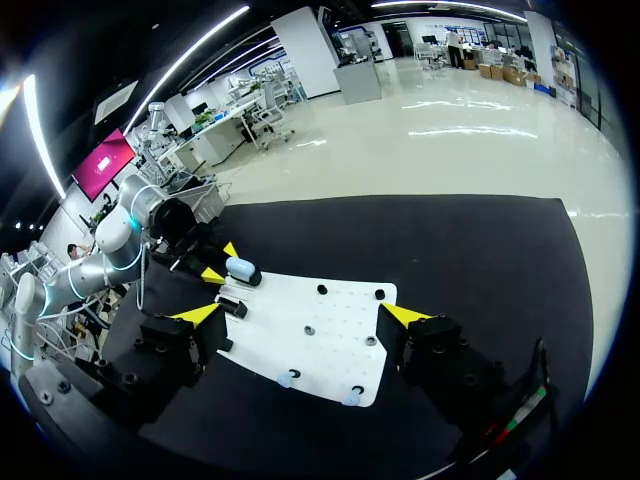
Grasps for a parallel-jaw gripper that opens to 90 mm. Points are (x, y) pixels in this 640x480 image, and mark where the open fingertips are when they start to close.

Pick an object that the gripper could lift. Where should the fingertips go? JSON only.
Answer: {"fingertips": [[240, 285], [252, 261]]}

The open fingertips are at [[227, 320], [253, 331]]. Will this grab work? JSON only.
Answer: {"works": false, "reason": "slips"}

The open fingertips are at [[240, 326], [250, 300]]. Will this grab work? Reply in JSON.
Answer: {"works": true}

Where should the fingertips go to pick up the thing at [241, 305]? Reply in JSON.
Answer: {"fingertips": [[233, 308], [259, 318]]}

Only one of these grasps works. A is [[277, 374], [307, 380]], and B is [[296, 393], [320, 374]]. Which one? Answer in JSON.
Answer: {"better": "A", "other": "slips"}

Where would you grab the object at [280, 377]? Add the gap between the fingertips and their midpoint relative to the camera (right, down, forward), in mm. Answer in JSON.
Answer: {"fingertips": [[281, 386], [303, 369]], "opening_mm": 38, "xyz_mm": [-19, 174, 211]}

